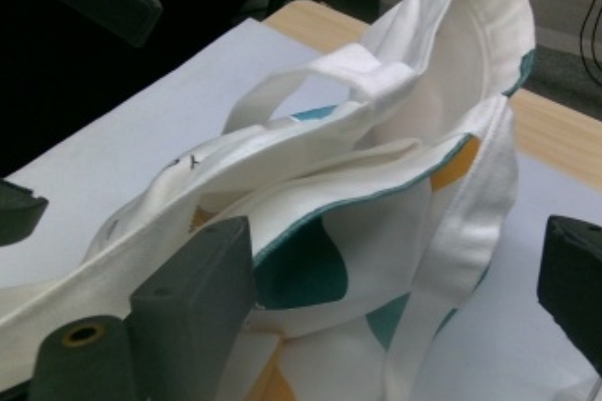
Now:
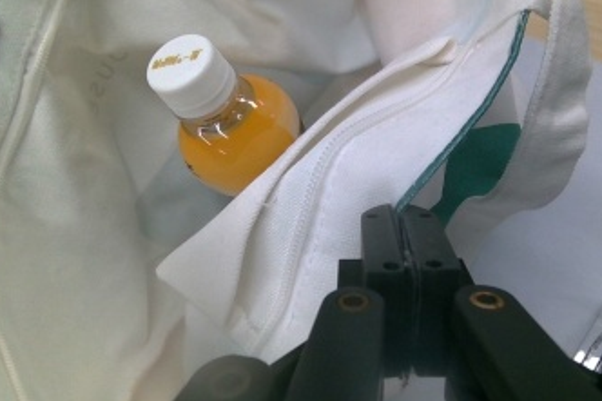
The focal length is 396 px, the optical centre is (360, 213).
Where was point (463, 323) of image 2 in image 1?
on the gripper
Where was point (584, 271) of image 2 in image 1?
[543, 360]
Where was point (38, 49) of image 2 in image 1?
moved
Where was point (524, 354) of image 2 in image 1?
on the gripper
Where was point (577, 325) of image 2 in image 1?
out of view
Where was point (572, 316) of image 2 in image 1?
out of view
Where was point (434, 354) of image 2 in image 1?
on the gripper
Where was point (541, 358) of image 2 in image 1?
on the gripper
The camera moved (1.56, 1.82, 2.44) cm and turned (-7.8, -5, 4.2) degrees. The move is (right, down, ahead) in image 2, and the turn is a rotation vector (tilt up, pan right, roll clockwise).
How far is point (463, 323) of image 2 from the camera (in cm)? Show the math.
Same point in image 1: it moves with the camera, so can't triangulate
Estimated depth ≈ 6.5 cm
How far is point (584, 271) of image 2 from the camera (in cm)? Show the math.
Same point in image 1: (543, 360)
Lens distortion: small
Without the rotation = (543, 360) rotated by (7.8, 5, -4.2) degrees = (587, 292)
Disparity in y = 292 - 271 = 21 px
Pixels from centre = 292 - 213 = 79 px
Depth = (focal length * move down - pixels from centre * move ahead) / disparity = (396 * 1.82 - 79 * 2.44) / 21 = (720.72 - 192.76) / 21 = 527.96 / 21 = 25.1 cm
